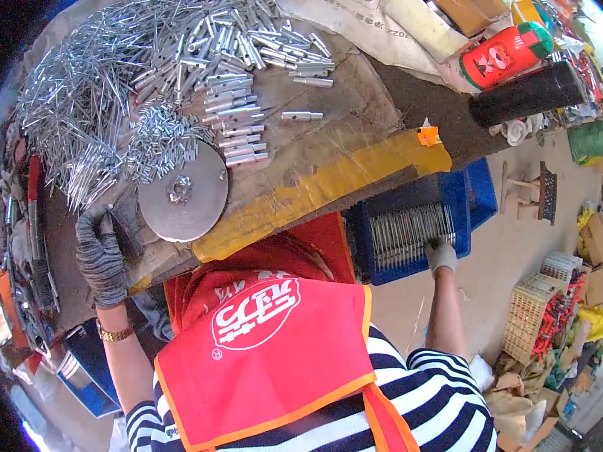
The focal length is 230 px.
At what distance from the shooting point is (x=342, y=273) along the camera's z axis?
393 mm

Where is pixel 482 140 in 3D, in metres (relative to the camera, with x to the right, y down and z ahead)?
(0.305, -0.155, 0.289)

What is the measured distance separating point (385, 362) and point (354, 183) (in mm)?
212

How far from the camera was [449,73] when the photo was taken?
0.271m

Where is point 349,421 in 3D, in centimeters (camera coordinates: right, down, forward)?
(3.4, 15.9, 13.7)

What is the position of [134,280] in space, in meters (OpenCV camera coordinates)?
(-0.235, 0.070, 0.255)

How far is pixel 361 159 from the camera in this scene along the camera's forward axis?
10.81 inches

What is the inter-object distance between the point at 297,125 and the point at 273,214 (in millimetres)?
112

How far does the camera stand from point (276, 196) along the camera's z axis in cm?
27.2

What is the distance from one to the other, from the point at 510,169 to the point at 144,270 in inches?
59.73

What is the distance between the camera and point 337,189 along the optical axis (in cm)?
27.5

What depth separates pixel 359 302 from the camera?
0.206 meters

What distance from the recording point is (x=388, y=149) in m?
0.277

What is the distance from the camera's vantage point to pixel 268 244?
38.2cm

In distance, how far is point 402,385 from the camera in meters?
0.164

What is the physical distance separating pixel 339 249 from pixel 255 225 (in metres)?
0.190

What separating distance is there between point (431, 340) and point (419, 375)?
0.211m

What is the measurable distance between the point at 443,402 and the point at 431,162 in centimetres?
30.7
